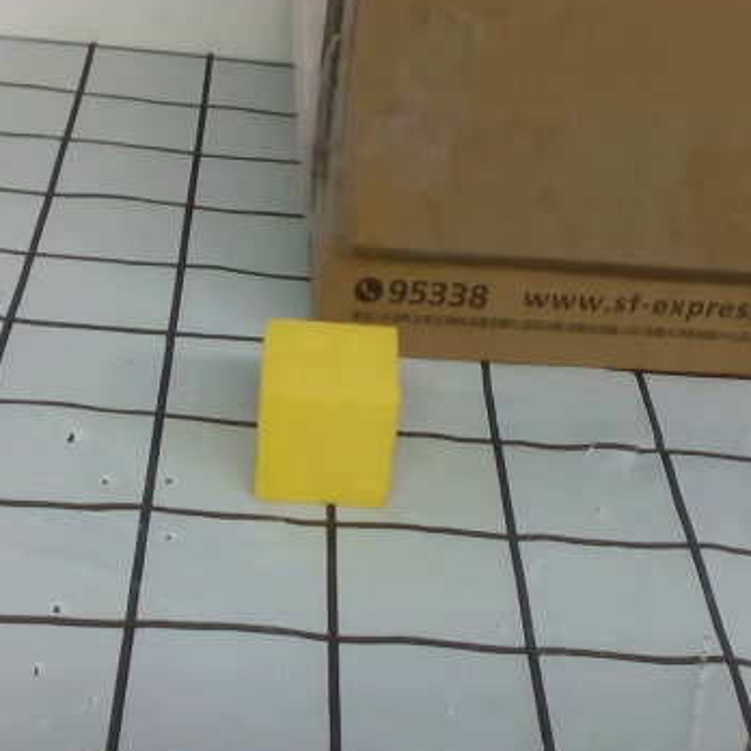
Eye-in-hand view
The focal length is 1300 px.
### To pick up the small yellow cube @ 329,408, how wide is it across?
3.6 cm

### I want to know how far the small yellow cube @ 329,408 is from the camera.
Roughly 32.8 cm from the viewpoint.

